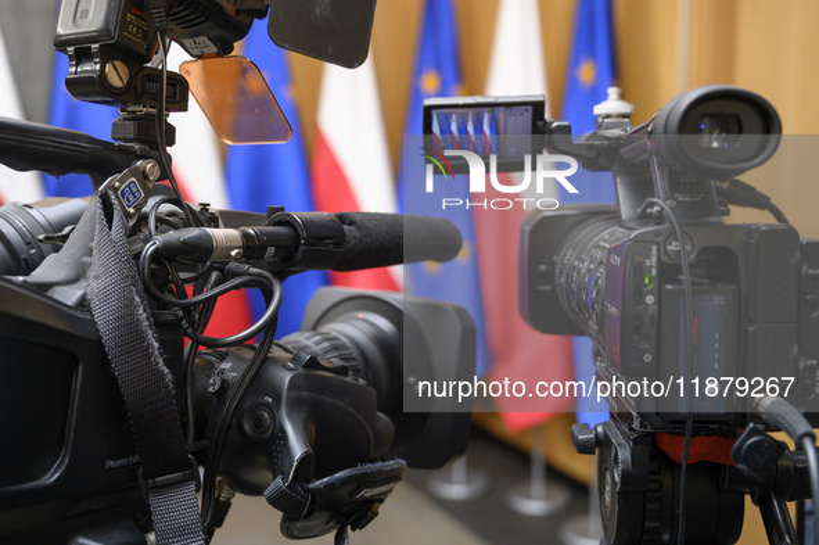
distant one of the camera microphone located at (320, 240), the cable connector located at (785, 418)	The camera microphone
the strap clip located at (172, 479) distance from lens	54 cm
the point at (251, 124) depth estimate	73 cm
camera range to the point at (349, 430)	65 cm
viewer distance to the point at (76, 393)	51 cm
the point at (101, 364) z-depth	52 cm
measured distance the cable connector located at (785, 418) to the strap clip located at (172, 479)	42 cm
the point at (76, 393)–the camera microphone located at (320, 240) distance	22 cm
